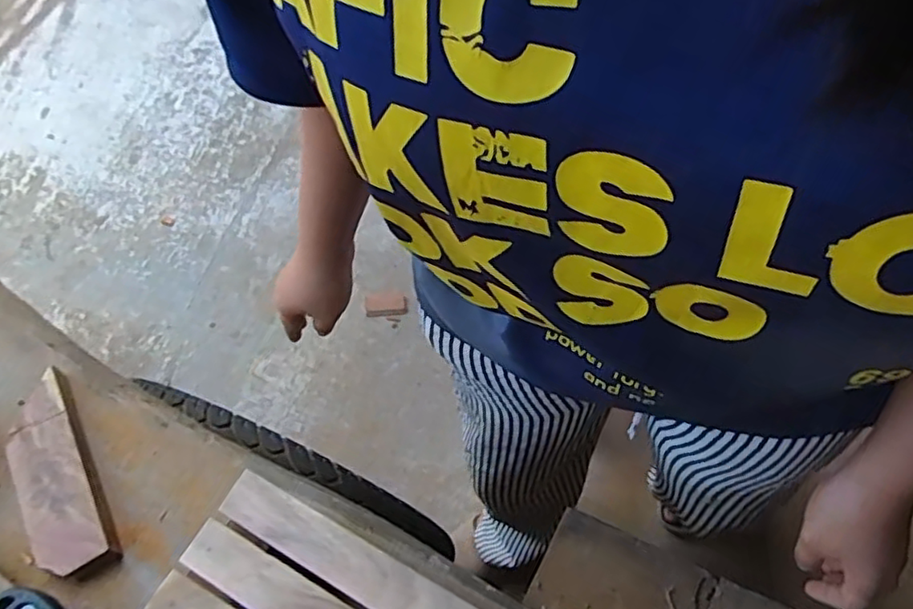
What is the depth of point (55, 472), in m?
0.597
